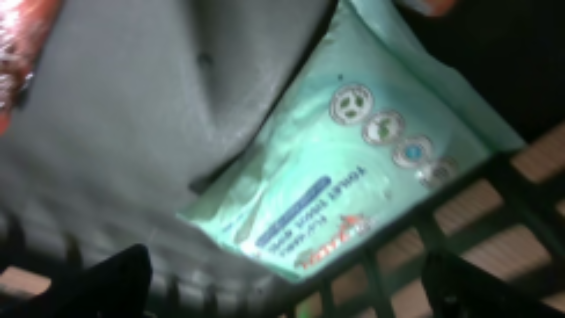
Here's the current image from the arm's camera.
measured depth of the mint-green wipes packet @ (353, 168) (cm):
10.8
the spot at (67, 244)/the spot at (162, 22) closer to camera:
spot at (162, 22)
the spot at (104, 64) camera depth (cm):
11.6
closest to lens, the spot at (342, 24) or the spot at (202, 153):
spot at (342, 24)
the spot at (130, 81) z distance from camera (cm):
12.0
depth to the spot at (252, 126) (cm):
12.9
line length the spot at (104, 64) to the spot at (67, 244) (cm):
14.0
